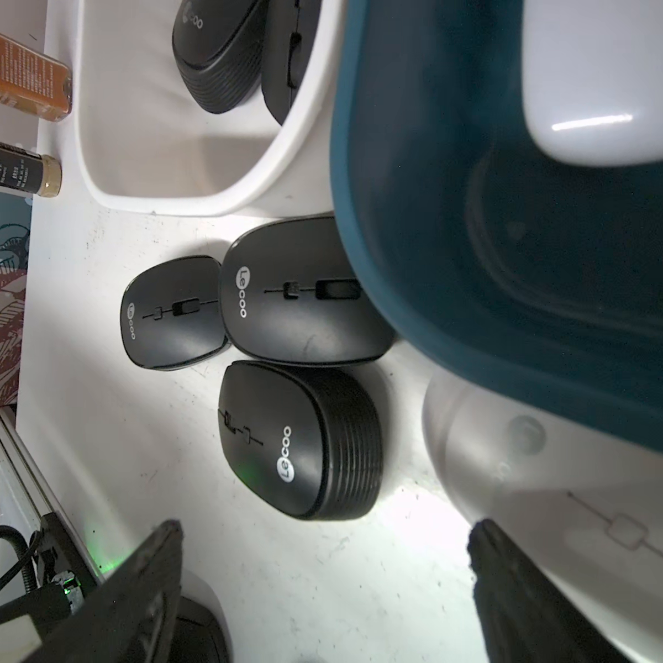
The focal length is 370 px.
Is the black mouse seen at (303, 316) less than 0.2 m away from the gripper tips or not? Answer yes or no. Yes.
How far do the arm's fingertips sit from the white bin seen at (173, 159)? About 199 mm.
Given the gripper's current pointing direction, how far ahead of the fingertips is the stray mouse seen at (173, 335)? About 120 mm.
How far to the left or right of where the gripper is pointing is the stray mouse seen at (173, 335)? 87 mm left.
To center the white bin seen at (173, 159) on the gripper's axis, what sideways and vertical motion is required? 88 mm left / 73 mm up.
